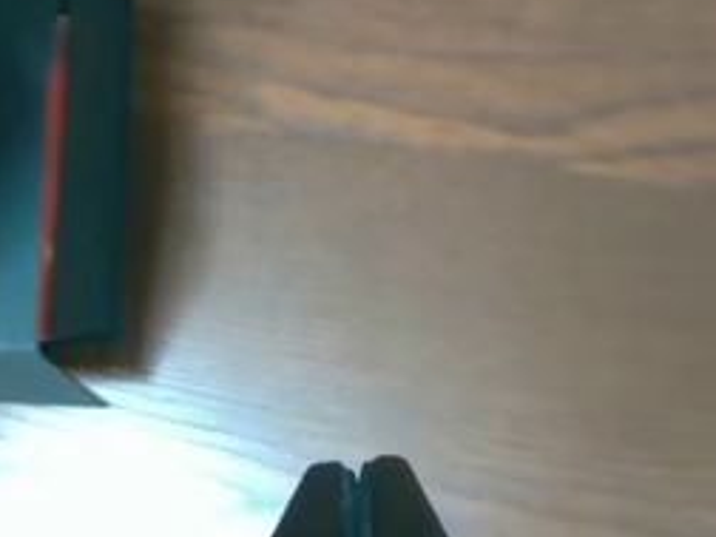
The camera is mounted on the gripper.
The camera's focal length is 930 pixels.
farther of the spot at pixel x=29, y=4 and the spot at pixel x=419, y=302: The spot at pixel x=419, y=302.
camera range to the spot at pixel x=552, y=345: 18 in.
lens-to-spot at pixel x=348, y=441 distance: 18 in.
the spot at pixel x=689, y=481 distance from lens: 17 in.
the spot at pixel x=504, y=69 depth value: 18 in.
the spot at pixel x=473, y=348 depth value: 18 in.
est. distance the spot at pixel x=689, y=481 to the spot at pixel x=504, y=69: 8 in.
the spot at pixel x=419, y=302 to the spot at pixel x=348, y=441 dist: 3 in.
